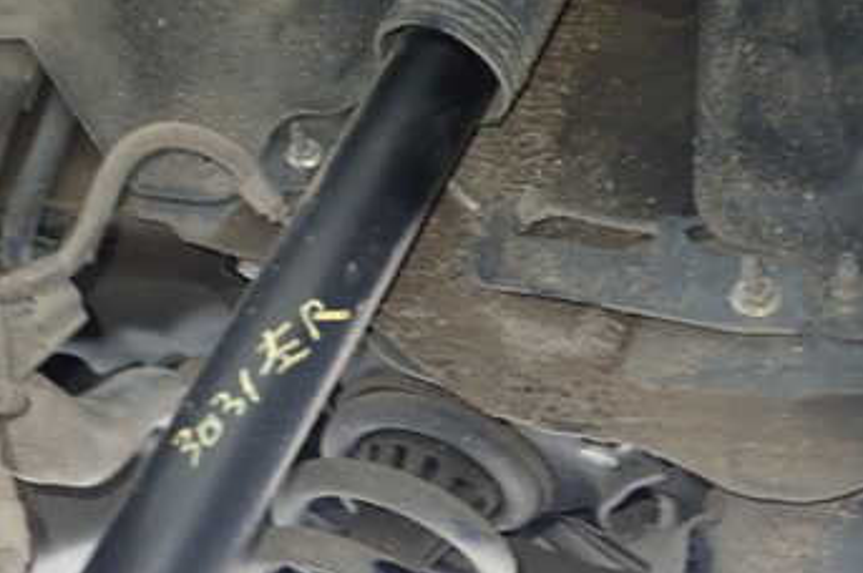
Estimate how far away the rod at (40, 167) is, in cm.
58.0
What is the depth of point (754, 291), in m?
0.440
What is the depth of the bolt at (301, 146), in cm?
53.0
